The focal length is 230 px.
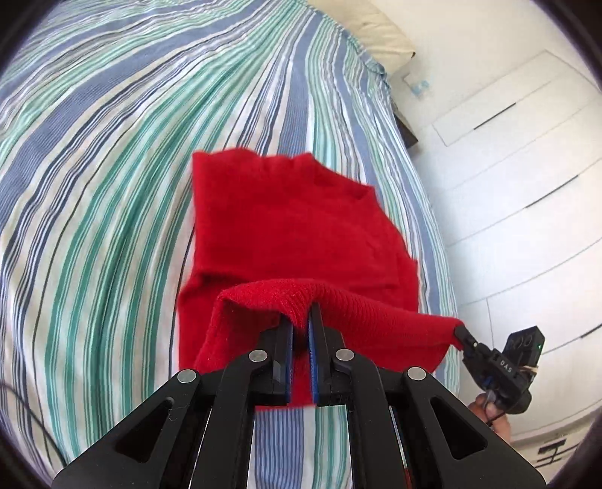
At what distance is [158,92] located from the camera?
0.230 metres

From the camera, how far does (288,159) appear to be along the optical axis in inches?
12.48

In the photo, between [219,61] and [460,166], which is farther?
[460,166]

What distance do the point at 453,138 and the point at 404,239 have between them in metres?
1.607

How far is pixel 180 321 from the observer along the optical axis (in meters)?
0.171

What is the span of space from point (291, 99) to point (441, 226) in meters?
1.340

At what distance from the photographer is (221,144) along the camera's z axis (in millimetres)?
266

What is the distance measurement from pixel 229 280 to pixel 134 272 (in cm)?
8.8

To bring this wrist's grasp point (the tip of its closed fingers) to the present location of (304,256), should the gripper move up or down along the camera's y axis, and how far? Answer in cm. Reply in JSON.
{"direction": "up", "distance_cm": 2.7}

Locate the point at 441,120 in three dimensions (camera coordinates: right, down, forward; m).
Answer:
(1.260, -1.129, 1.501)

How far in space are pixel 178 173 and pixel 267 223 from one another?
0.114 m

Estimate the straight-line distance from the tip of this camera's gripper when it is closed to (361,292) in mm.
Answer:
197

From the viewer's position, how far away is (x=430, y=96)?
139.3 centimetres

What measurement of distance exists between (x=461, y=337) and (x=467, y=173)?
4.979 ft

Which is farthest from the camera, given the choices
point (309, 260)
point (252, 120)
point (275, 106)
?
point (275, 106)

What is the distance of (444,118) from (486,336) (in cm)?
174.3

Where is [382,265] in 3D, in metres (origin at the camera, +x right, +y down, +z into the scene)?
(0.137, 0.025, 0.358)

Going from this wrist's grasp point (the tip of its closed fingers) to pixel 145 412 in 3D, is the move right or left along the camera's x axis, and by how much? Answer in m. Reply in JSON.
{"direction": "left", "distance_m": 0.044}

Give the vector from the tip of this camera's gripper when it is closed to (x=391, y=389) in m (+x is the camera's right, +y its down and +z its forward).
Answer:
(0.031, 0.012, -0.068)

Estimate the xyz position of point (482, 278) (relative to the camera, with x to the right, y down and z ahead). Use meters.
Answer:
(1.030, 0.159, 0.985)

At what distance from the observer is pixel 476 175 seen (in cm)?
116.0

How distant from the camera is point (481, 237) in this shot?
1.049 meters

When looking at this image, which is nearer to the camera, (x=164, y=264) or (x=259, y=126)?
(x=164, y=264)

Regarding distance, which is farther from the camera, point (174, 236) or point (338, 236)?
point (338, 236)

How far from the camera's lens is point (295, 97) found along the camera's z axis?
17.60 inches

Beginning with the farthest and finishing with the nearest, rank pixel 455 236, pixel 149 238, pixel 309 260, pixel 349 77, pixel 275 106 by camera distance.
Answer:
pixel 455 236
pixel 349 77
pixel 275 106
pixel 309 260
pixel 149 238

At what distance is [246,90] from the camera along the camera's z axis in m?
0.349
